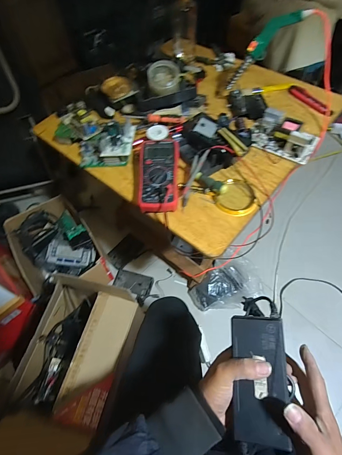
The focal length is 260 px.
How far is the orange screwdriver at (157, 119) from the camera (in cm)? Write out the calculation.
Edges: (128, 116), (186, 121)
True size parallel to the image plane ≈ 15.8 cm
Apparent size = √((186 − 128)² + (121 − 116)²) = 58 px
Depth = focal length × true size ÷ apparent size = 260 × 15.8 ÷ 58 = 70.8 cm
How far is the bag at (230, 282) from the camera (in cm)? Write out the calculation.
Edges: (193, 303), (256, 274)
True size parallel to the image plane ≈ 26.6 cm
Apparent size = √((256 − 193)² + (303 − 274)²) = 69 px
Depth = focal length × true size ÷ apparent size = 260 × 26.6 ÷ 69 = 100.2 cm
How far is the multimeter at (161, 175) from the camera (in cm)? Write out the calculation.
Edges: (159, 141), (157, 212)
True size parallel to the image plane ≈ 16.5 cm
Apparent size = √((159 − 157)² + (212 − 141)²) = 71 px
Depth = focal length × true size ÷ apparent size = 260 × 16.5 ÷ 71 = 60.4 cm
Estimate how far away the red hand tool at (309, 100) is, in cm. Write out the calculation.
Edges: (290, 86), (329, 115)
True size parallel to the image plane ≈ 13.9 cm
Apparent size = √((329 − 290)² + (115 − 86)²) = 49 px
Depth = focal length × true size ÷ apparent size = 260 × 13.9 ÷ 49 = 73.8 cm
